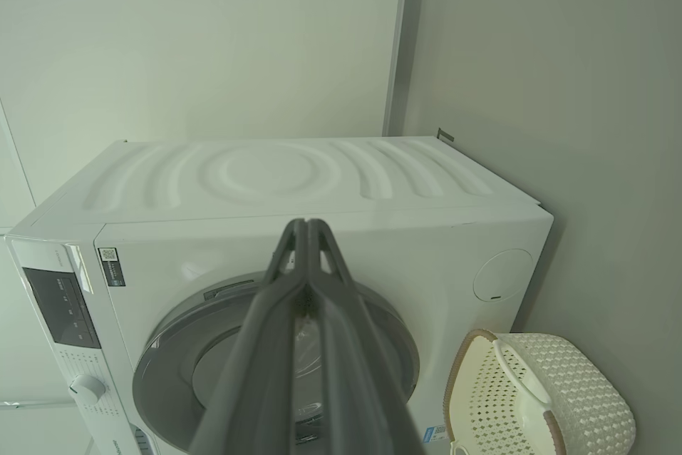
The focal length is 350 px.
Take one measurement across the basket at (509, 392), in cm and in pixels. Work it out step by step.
Actual size ≈ 26.1 cm
Endpoints: (445, 392), (618, 392)
Size in pixels = 618 − 445 = 173 px
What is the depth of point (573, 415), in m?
0.432
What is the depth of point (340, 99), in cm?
106.3
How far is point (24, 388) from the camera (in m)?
1.415
